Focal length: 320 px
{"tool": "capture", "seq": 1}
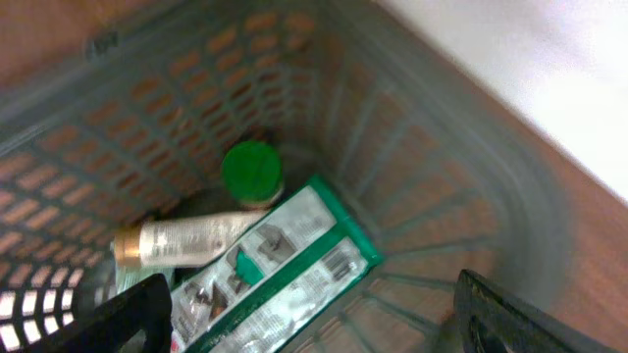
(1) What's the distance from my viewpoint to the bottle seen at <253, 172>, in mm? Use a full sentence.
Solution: From the lens, the bottle seen at <253, 172> is about 364 mm away.
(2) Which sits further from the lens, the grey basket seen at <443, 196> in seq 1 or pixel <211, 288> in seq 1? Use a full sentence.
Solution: Of the pair pixel <211, 288> in seq 1 and the grey basket seen at <443, 196> in seq 1, the one farther out is pixel <211, 288> in seq 1.
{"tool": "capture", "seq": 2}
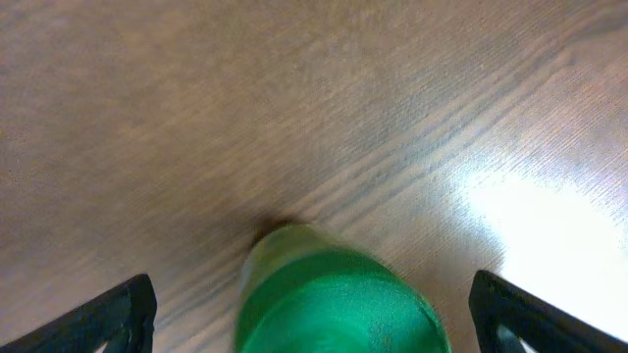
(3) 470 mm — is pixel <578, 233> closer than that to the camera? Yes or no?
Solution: Yes.
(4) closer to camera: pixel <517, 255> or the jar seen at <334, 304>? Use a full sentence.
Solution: Looking at pixel <517, 255> and the jar seen at <334, 304>, the camera sits closer to the jar seen at <334, 304>.
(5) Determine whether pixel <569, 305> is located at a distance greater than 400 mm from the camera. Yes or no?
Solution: No.
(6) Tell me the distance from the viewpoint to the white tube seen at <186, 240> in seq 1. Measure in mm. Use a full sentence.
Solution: The white tube seen at <186, 240> in seq 1 sits 365 mm from the camera.
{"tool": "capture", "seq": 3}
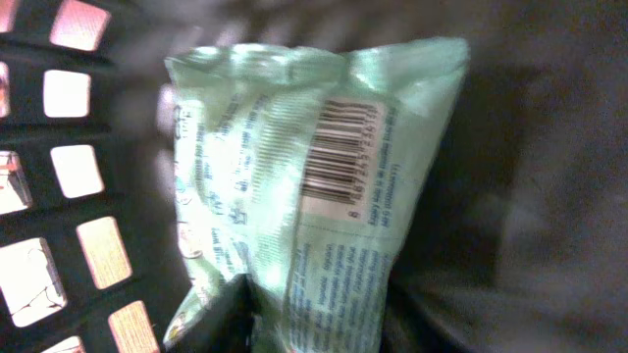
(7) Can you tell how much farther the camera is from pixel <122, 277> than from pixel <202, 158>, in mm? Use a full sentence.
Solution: The offset in depth of pixel <122, 277> relative to pixel <202, 158> is 37 mm.
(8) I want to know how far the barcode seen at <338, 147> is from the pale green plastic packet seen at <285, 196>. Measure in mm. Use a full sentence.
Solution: The segment joining the barcode seen at <338, 147> and the pale green plastic packet seen at <285, 196> has a length of 16 mm.
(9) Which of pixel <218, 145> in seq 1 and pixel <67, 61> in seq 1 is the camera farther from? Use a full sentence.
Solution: As for pixel <218, 145> in seq 1 and pixel <67, 61> in seq 1, the farther away is pixel <218, 145> in seq 1.
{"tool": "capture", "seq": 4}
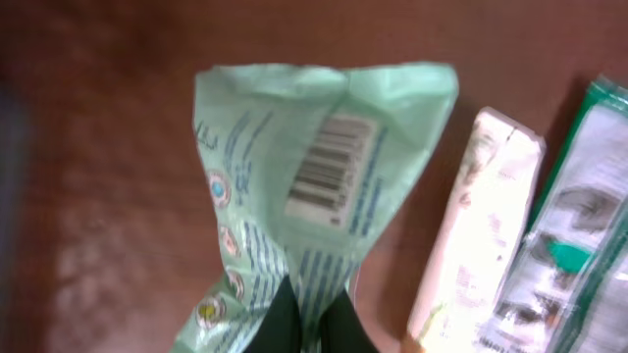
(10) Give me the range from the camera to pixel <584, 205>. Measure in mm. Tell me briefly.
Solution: The image puts pixel <584, 205> at a depth of 254 mm.
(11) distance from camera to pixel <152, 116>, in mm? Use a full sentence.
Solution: From where the picture was taken, pixel <152, 116> is about 272 mm away.
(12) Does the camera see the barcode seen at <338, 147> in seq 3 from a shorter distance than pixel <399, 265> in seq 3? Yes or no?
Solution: Yes.
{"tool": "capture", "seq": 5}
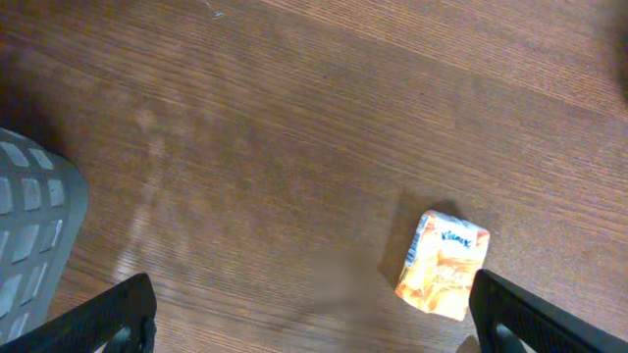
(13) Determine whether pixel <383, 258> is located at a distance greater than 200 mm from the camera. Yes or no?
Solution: Yes.
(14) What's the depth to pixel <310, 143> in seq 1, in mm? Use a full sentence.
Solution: In camera coordinates, pixel <310, 143> in seq 1 has a depth of 433 mm.
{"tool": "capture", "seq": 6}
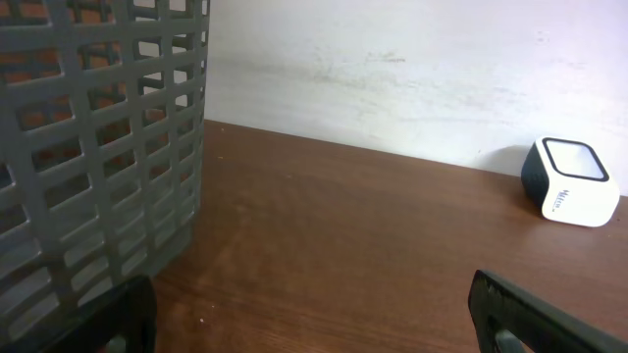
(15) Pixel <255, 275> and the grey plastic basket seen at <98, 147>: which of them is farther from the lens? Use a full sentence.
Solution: From the camera's viewpoint, the farther of pixel <255, 275> and the grey plastic basket seen at <98, 147> is pixel <255, 275>.
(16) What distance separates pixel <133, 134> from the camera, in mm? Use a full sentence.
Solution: In this image, the depth of pixel <133, 134> is roughly 206 mm.
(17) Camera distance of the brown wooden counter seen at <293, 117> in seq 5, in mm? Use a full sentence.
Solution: The range from the camera to the brown wooden counter seen at <293, 117> in seq 5 is 272 mm.
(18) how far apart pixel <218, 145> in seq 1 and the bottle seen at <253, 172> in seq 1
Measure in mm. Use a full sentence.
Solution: Going straight from pixel <218, 145> in seq 1 to the bottle seen at <253, 172> in seq 1 covers 50 mm.
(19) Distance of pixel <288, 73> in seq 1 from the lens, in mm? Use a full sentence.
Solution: The image puts pixel <288, 73> in seq 1 at a depth of 315 mm.
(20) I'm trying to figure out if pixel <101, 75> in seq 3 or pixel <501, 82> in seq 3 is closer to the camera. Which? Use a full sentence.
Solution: Comparing how far pixel <101, 75> in seq 3 and pixel <501, 82> in seq 3 are from the camera, the nearer is pixel <501, 82> in seq 3.
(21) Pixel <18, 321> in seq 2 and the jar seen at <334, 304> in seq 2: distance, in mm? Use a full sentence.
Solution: Pixel <18, 321> in seq 2 and the jar seen at <334, 304> in seq 2 sit about 161 mm from each other.
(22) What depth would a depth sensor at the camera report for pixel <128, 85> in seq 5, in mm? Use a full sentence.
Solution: The z-distance from the camera to pixel <128, 85> in seq 5 is 265 mm.
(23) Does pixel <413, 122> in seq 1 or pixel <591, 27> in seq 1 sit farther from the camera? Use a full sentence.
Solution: Measured from the camera, the farther of pixel <413, 122> in seq 1 and pixel <591, 27> in seq 1 is pixel <591, 27> in seq 1.
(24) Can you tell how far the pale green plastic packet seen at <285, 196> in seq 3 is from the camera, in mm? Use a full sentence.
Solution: Along the camera's viewing axis, the pale green plastic packet seen at <285, 196> in seq 3 is 71 mm out.
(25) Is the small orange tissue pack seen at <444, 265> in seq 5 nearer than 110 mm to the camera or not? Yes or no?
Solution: No.
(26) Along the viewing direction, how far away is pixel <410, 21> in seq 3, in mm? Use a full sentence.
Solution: Measured from the camera, pixel <410, 21> in seq 3 is 86 mm away.
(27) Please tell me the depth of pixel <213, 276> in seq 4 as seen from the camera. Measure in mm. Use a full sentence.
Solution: The z-distance from the camera to pixel <213, 276> in seq 4 is 284 mm.
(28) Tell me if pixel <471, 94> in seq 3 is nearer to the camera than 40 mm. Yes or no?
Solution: No.
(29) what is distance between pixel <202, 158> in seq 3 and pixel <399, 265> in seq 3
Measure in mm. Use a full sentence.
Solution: Taking depth into account, pixel <202, 158> in seq 3 and pixel <399, 265> in seq 3 are 66 mm apart.
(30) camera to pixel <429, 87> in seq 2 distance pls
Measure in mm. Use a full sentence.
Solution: The range from the camera to pixel <429, 87> in seq 2 is 184 mm.
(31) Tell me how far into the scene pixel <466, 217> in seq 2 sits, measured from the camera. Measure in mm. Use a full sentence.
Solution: The z-distance from the camera to pixel <466, 217> in seq 2 is 190 mm.
